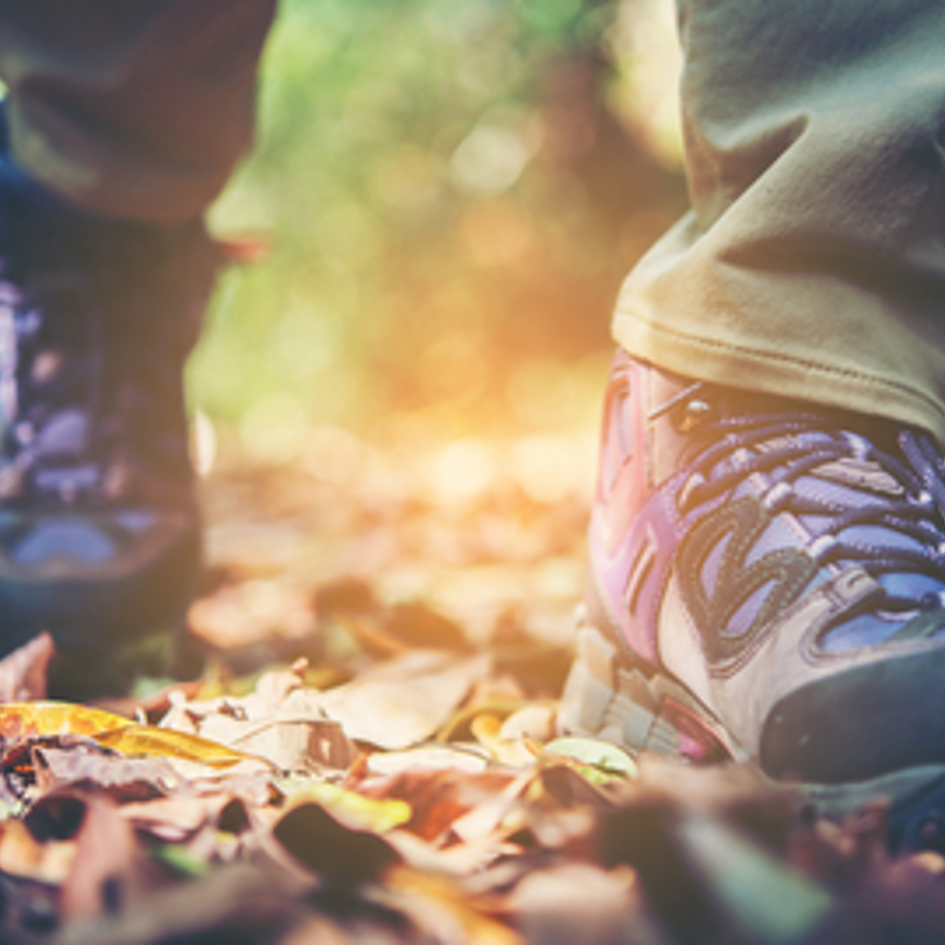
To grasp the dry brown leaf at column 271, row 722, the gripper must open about 0.04 m.
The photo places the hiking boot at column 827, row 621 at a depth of 0.47 m.
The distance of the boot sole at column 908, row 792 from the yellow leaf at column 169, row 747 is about 0.26 m.
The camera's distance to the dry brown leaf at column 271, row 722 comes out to 0.52 m.
